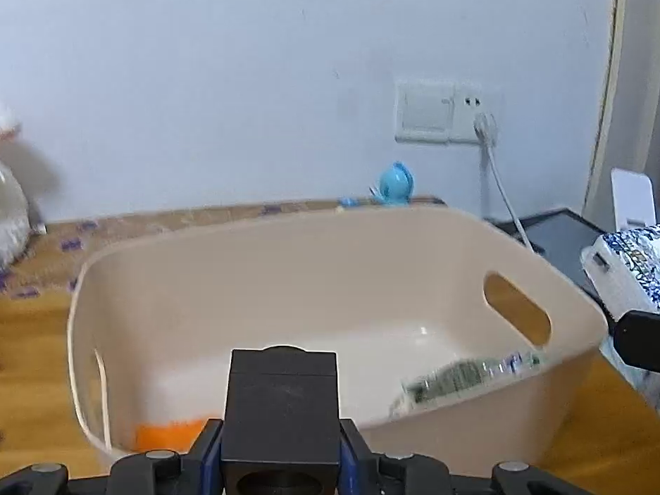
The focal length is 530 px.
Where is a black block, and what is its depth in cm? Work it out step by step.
Position in the image: (282, 431)
Edge pixels: (221, 429), (341, 429)
Size in the image = 341 − 221 = 120 px
Actual size ≈ 3.1 cm
Depth = focal length × actual size / size in the image = 530 × 3.1 / 120 = 13.7 cm
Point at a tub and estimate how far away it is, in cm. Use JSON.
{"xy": [547, 409], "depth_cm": 26.1}
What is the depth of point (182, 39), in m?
0.582
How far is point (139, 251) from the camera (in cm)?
34.4
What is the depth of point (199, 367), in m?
0.402
